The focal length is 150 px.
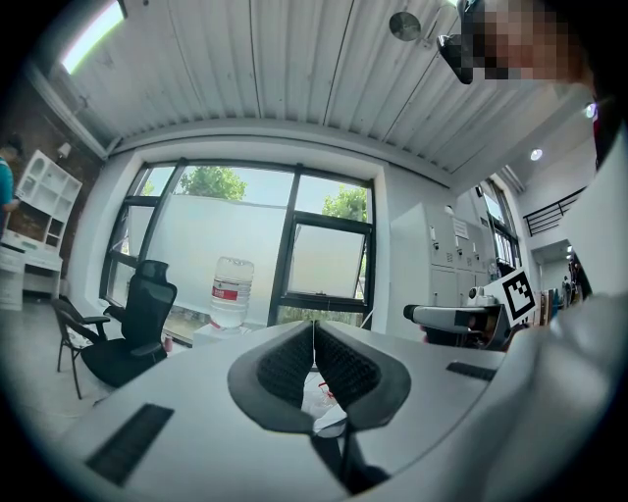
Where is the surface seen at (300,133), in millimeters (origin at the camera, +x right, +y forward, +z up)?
(-155, 1440, 1325)

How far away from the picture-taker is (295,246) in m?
1.666

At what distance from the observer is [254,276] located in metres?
1.496

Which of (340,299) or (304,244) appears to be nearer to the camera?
(340,299)

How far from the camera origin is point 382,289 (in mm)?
1350

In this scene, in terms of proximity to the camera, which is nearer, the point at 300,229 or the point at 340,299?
the point at 340,299

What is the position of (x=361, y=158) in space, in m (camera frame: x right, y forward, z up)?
(0.576, 1.600, 1.115)

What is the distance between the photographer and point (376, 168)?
1.670 metres

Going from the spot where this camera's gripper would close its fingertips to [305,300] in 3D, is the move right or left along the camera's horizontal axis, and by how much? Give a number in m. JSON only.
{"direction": "left", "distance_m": 0.092}

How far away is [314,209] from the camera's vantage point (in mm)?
1765

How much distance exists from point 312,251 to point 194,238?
1.417 meters

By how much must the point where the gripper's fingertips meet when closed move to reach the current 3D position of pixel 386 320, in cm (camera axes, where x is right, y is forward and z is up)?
(63.7, 107.5, -58.2)

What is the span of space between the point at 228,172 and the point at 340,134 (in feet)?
5.016

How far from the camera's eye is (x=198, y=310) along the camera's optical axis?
134.8 cm

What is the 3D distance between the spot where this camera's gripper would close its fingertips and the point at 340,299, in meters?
1.532

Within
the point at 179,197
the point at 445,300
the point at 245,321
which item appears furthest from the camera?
the point at 179,197

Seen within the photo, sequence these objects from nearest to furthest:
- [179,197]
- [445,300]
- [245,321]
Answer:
[445,300]
[245,321]
[179,197]

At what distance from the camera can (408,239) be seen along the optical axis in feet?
3.590

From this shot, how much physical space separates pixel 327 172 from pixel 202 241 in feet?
5.886

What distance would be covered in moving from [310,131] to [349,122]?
48.8cm

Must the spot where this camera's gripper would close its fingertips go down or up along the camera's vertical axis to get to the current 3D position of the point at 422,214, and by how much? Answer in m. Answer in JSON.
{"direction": "up", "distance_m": 0.319}

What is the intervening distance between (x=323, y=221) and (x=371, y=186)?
879 millimetres

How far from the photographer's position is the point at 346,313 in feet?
5.107

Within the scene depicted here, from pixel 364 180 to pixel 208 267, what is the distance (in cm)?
226.7

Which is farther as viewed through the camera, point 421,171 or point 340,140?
point 421,171

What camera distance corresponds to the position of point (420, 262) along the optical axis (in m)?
0.930

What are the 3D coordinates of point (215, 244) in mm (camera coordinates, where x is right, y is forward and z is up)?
(-1121, 1504, 56)
